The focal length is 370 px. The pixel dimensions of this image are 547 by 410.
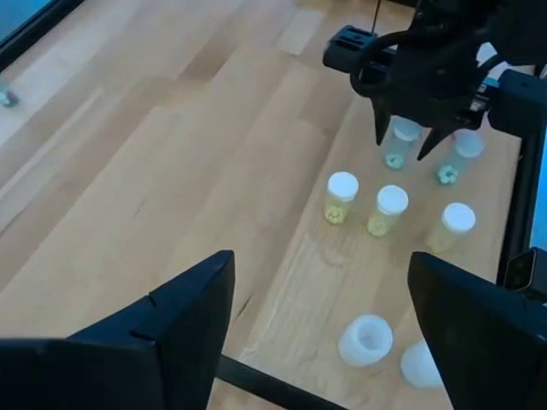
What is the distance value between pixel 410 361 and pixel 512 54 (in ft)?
0.762

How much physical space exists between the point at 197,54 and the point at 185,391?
22.38 inches

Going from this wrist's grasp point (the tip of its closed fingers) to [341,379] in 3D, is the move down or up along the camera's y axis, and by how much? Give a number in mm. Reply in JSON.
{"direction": "down", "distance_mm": 127}

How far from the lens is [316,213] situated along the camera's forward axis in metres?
0.382

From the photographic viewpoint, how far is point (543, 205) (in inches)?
52.66

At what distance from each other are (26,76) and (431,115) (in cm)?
56.8

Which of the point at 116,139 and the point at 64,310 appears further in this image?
the point at 116,139

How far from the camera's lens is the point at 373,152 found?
417mm

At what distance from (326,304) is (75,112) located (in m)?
0.428

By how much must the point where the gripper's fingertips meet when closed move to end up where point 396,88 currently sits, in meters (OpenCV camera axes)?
(0.077, -0.108, 0.164)

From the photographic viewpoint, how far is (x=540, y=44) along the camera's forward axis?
0.201 meters

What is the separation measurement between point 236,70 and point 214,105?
2.93 inches

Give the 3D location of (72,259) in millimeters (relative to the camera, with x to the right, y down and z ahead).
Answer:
(-221, 60, 412)

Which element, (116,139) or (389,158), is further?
(116,139)

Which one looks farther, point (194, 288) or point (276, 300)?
point (276, 300)

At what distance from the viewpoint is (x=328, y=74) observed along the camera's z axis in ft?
1.775

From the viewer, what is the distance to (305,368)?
0.311 meters

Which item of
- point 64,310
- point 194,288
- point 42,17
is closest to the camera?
point 194,288

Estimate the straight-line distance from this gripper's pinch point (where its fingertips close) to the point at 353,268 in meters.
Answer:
0.254

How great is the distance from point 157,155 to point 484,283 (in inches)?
17.66

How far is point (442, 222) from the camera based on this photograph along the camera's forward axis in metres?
0.312

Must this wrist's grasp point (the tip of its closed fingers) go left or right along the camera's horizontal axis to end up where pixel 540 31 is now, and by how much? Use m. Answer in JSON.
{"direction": "right", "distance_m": 0.132}

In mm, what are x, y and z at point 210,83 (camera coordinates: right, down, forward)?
(-91, -175, 536)

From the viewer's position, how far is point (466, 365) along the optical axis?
0.250 ft

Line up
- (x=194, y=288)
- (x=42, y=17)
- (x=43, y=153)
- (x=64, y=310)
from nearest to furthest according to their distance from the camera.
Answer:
(x=194, y=288), (x=64, y=310), (x=43, y=153), (x=42, y=17)

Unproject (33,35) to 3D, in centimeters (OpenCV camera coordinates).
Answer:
(-37.2, -26.3, 58.4)

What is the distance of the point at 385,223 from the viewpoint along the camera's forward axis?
1.101 ft
